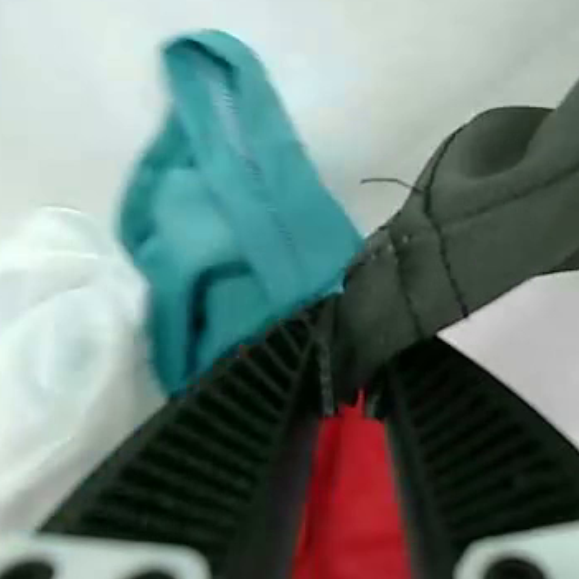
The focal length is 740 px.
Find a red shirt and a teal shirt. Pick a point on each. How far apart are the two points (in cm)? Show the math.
Red shirt: at (338, 510), depth: about 23.7 cm
Teal shirt: at (225, 195), depth: about 24.4 cm
Difference in the image plane: about 10.7 cm
Depth difference = 24.4 - 23.7 = 0.7 cm
Straight-line distance = sqrt(difference in the image plane^2 + depth difference^2) = sqrt(10.7^2 + 0.7^2) = 10.7 cm
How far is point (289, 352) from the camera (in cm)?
11.6
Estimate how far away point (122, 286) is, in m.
0.25
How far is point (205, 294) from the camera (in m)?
0.25
